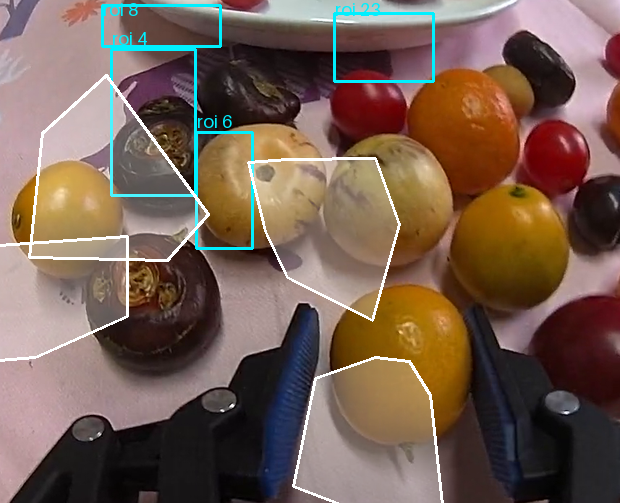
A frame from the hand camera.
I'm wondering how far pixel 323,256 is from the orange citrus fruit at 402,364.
57 millimetres
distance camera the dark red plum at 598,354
91 millimetres
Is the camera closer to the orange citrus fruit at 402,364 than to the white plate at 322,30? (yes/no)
yes
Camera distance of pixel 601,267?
140 millimetres
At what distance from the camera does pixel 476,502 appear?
102 millimetres
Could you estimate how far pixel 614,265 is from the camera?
140 millimetres
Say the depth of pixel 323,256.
146 millimetres
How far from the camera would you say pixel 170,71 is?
200 millimetres
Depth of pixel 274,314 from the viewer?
135 millimetres
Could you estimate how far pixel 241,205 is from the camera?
126 millimetres
